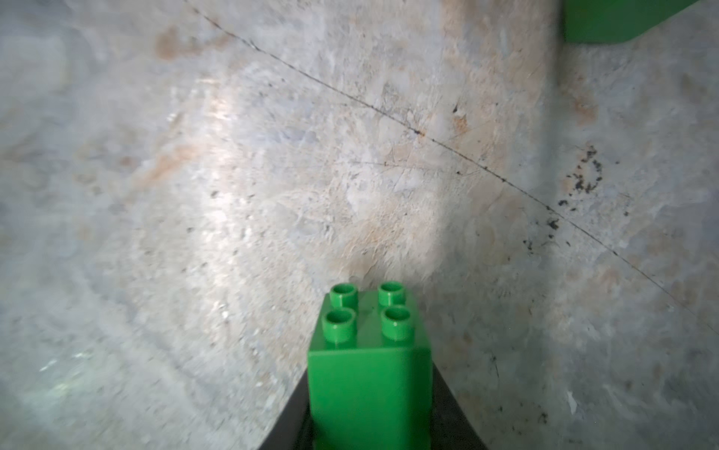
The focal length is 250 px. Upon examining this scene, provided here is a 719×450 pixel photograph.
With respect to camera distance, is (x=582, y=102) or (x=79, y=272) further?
(x=582, y=102)

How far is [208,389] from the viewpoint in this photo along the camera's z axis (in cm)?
10.7

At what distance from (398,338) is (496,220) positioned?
0.078 meters

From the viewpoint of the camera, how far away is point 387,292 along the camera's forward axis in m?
0.084

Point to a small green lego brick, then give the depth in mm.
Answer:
[369, 366], 66 mm

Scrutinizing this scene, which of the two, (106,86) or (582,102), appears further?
(582,102)

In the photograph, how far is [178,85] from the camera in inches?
3.93

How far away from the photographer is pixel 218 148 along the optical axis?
10.3cm

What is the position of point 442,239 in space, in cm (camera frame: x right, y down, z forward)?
(3.5, 0.7, 11.6)

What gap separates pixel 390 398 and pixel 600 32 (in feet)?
0.530

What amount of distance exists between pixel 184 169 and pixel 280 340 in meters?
0.077

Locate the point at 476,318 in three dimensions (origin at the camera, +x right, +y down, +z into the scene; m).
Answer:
(0.053, 0.043, 0.121)

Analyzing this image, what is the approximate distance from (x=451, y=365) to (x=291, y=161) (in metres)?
0.114

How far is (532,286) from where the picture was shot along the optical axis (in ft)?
0.404

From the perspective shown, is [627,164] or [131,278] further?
[627,164]

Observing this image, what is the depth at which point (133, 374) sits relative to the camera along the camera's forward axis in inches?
4.08

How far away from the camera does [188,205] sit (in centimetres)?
10.3

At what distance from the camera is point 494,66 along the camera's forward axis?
0.375ft
